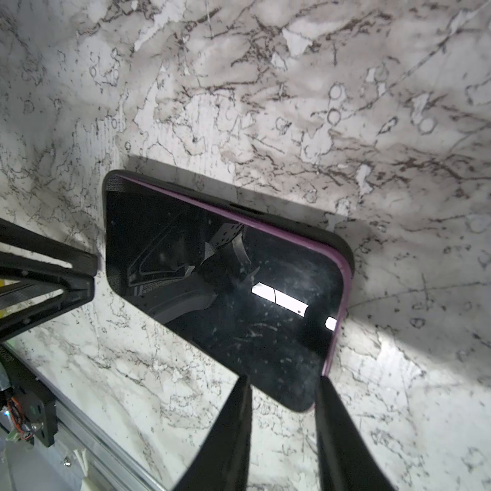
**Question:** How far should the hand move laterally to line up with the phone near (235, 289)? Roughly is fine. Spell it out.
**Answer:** Left: two centimetres

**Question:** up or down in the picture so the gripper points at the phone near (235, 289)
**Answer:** Up

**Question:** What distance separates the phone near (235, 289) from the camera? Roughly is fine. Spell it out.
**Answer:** Twelve centimetres

